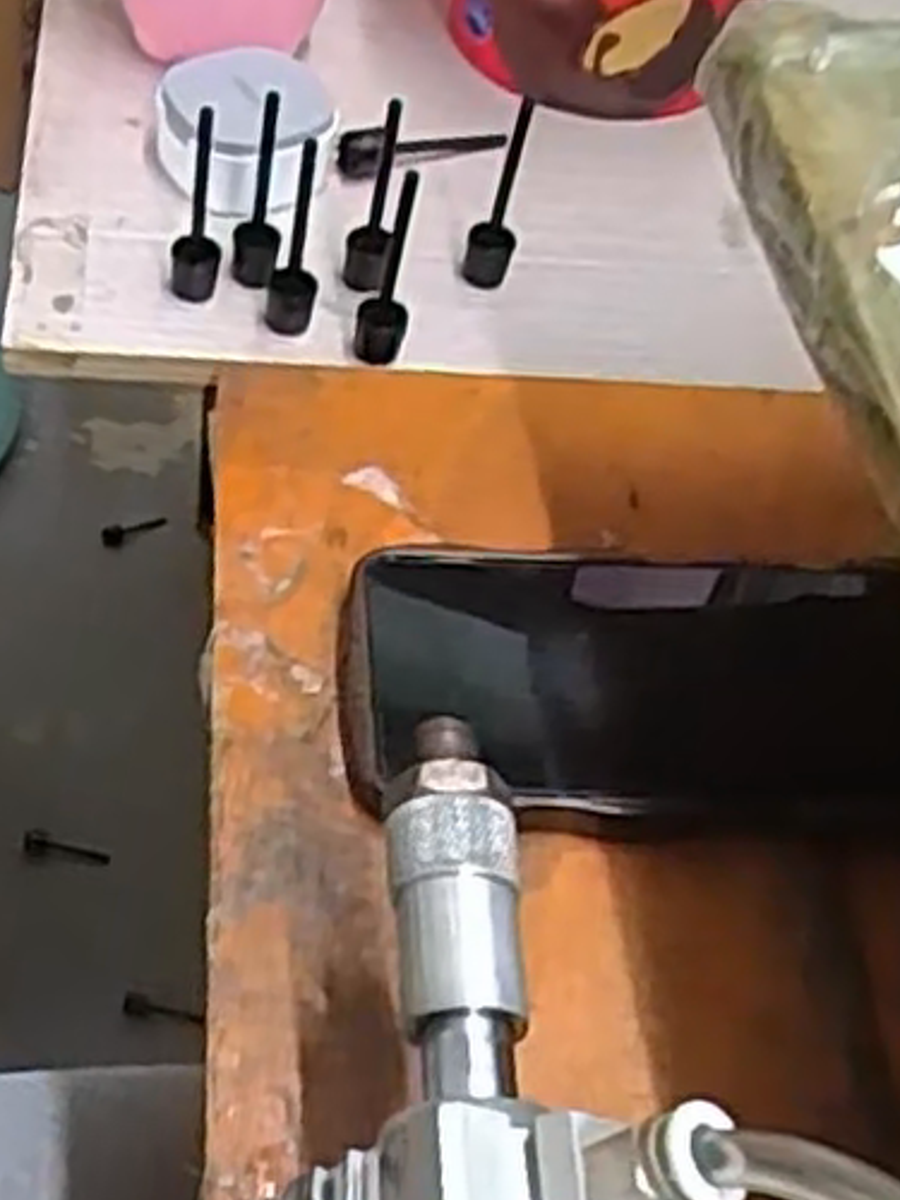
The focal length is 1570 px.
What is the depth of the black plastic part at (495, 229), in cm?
47.8
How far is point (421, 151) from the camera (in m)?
0.525
